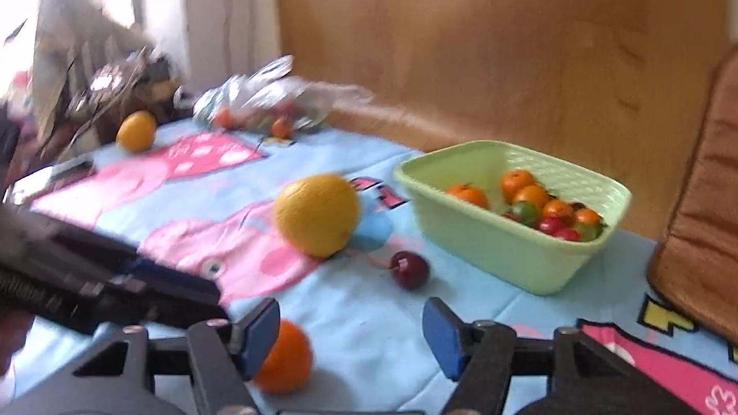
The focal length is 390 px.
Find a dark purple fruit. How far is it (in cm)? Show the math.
Pixel: (409, 269)
Opposite edges: (397, 252), (422, 285)
Size in the image = √((422 - 397)² + (285 - 252)²) = 41 px
Real size ≈ 2.8 cm
Depth = focal length × real size / size in the image = 390 × 2.8 / 41 = 26.6 cm
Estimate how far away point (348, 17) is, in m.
0.574
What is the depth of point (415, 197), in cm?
28.3
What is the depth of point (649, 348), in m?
0.180
